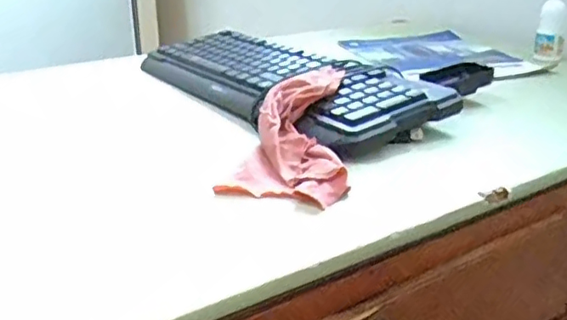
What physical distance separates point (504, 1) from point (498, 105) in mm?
589

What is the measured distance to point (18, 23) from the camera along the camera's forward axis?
1765 millimetres

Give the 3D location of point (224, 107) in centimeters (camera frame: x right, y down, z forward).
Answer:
(-6.3, -5.6, 65.3)

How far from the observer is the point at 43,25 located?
180.0 centimetres

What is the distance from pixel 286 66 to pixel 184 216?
0.983ft

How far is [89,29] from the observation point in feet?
6.077

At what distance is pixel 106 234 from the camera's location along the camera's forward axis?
46.2 cm

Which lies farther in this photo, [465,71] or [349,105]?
[465,71]

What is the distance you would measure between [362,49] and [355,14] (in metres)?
0.646

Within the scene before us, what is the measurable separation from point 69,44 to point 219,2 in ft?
1.559

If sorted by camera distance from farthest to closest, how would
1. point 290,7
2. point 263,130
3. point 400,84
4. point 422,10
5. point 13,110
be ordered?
point 290,7 → point 422,10 → point 13,110 → point 400,84 → point 263,130

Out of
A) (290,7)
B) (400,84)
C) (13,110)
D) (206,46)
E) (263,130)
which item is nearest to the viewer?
(263,130)

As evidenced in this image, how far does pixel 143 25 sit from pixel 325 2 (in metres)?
0.608

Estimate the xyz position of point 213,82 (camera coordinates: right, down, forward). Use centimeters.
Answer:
(-8.0, -8.8, 69.7)

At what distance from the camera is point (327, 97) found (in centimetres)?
60.1

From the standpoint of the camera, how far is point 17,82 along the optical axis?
2.451 feet

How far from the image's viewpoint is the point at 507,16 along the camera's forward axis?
1.208m

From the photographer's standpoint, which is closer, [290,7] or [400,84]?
[400,84]

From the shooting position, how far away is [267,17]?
1.807 m

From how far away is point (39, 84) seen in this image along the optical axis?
2.458 feet

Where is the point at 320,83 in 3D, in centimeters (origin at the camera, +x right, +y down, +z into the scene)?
(3.7, -7.4, 59.4)

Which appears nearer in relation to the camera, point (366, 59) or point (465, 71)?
point (465, 71)

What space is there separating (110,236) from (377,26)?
1.208m
